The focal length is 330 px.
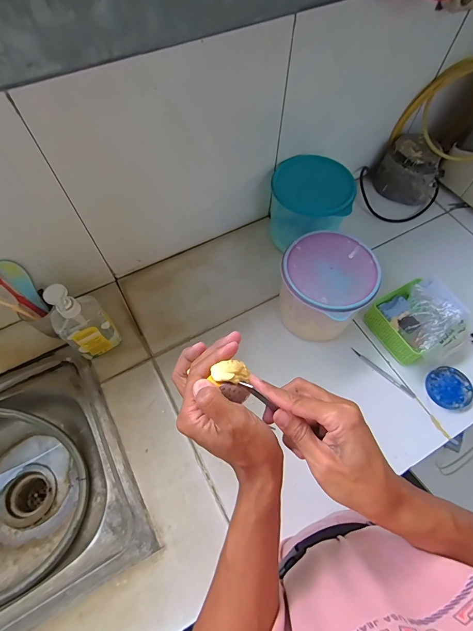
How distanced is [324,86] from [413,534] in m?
0.93

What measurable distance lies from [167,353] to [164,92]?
1.572 ft

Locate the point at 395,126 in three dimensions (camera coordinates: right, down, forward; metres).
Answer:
(0.393, -0.467, 0.807)

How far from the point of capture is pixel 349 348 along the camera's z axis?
2.136 feet

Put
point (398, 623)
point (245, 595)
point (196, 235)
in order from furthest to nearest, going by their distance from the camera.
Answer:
1. point (196, 235)
2. point (245, 595)
3. point (398, 623)

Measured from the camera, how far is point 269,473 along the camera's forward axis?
0.28 m

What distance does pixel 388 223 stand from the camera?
81.1cm

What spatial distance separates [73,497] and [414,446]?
0.64 m

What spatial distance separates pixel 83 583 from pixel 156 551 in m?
0.11

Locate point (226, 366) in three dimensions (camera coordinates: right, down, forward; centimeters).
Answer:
(-0.9, 4.4, 28.4)

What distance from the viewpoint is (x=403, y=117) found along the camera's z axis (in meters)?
0.79

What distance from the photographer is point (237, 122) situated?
0.62 metres

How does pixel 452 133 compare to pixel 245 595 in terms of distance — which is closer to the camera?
pixel 245 595

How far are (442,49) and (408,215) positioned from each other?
1.102 ft

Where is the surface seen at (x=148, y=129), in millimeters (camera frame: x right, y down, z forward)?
(-165, -351, 617)

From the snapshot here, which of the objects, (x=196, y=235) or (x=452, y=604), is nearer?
(x=452, y=604)

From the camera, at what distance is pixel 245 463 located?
0.28m

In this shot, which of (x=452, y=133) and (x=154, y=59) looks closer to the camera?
(x=154, y=59)

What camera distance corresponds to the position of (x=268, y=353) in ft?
2.17

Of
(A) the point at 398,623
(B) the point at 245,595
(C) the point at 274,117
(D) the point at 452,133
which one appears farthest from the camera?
(D) the point at 452,133

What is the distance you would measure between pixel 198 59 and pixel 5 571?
0.95 m

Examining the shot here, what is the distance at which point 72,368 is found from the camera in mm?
645

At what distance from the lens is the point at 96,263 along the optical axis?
2.189ft
